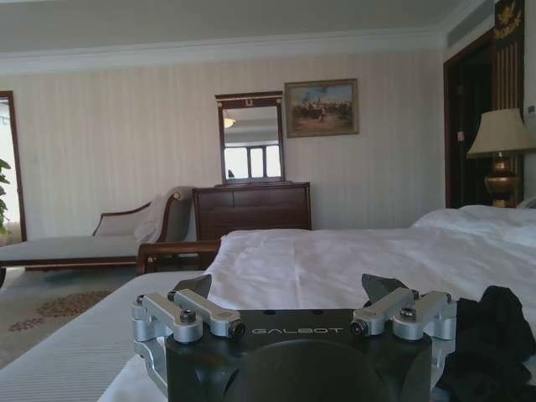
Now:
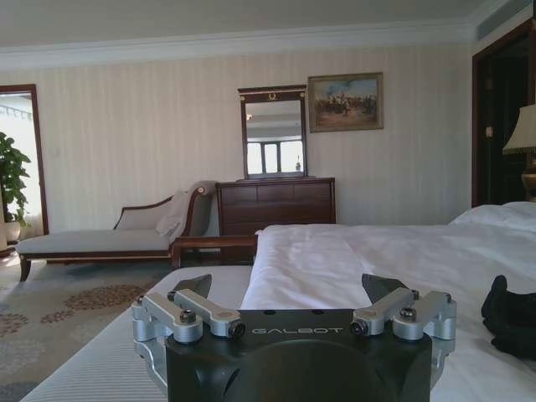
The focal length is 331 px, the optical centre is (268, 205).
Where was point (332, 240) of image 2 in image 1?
[282, 246]
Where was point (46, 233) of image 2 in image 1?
[24, 240]
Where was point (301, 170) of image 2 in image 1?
[278, 175]
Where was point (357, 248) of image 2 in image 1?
[300, 253]
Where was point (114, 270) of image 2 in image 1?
[92, 277]
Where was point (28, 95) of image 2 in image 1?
[6, 101]
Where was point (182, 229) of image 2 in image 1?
[159, 235]
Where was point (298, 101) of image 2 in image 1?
[275, 107]
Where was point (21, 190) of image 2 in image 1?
[1, 197]
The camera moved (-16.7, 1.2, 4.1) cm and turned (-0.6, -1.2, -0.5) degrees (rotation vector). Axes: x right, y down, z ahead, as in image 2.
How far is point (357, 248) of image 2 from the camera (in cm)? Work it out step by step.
In image 1: (300, 253)
Lens distortion: small
Without the rotation = (300, 253) rotated by (0.6, 1.2, 0.5) degrees = (307, 250)
Disparity in x = 307 - 357 = -50 px
Pixels from centre = 307 - 268 = 39 px
Depth = (focal length · move right - pixels from centre · move ahead) / disparity = (331 · (-16.7) - 39 · 4.1) / (-50) = (-5527.7 - 159.9) / (-50) = -5687.6 / (-50) = 113.8 cm
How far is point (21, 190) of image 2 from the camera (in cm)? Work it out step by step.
In image 1: (1, 197)
Lens distortion: small
Without the rotation = (1, 197) rotated by (0.6, 1.2, 0.5) degrees = (12, 191)
Disparity in x = 12 - 21 = -9 px, too small to triangulate
Estimated depth ≈ 430.5 cm
